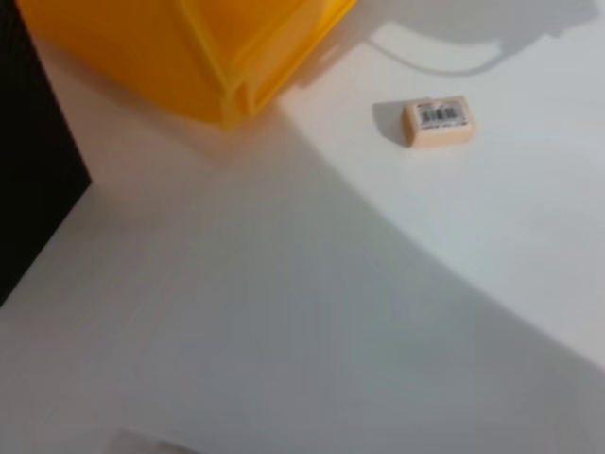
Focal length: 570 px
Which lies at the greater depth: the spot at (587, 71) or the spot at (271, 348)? The spot at (587, 71)
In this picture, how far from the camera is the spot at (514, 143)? 300 millimeters
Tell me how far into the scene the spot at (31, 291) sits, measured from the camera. 248 millimeters
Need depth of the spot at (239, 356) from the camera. 241 millimeters
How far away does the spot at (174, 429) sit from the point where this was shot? 226 millimeters
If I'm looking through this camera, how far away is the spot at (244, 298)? 253 millimeters
